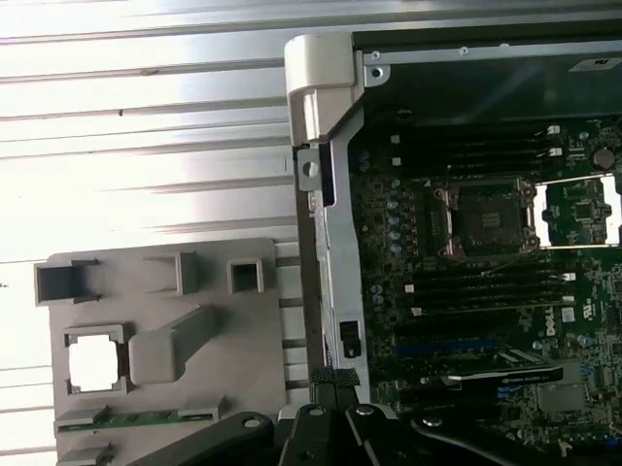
The point at (x=207, y=389) has a depth from the camera of 36.1 centimetres.
The point at (x=598, y=416) has a depth from the camera of 35.8 centimetres.
The image puts the point at (x=265, y=60) at a depth of 38.1 centimetres.
As far as I can tell, the point at (x=526, y=332) is 36.0 centimetres from the camera.
The camera is separated from the point at (x=272, y=17) by 38.3 centimetres.
